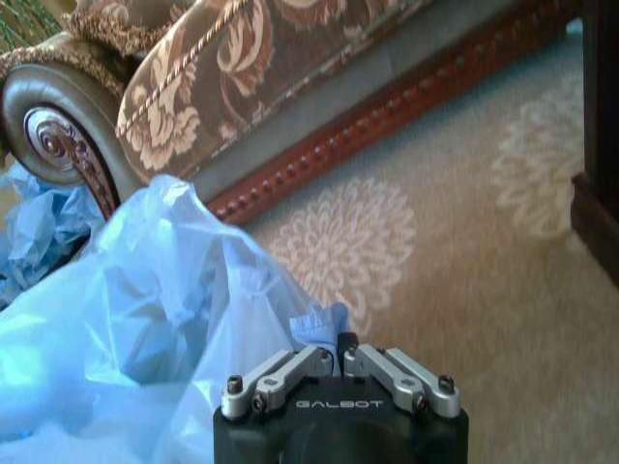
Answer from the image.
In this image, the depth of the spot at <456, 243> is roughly 58.7 cm.
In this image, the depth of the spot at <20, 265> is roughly 123.2 cm.
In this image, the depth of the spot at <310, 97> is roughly 75.6 cm.
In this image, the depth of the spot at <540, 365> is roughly 40.6 cm.
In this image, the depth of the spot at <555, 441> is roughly 35.6 cm.
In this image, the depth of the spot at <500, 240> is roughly 54.0 cm.
